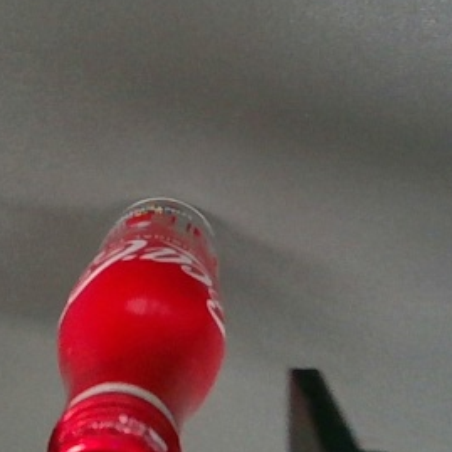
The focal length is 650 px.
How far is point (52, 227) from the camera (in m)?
0.304
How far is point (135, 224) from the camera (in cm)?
26.9
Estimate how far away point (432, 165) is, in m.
0.295
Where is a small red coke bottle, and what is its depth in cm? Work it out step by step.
Pixel: (141, 330)
Edge pixels: (59, 352), (201, 400)
Size in pixels = sqrt((201 - 59)**2 + (400 - 352)**2) = 150 px
Real size ~ 4.1 cm
Depth = focal length * real size / size in pixels = 650 * 4.1 / 150 = 17.8 cm
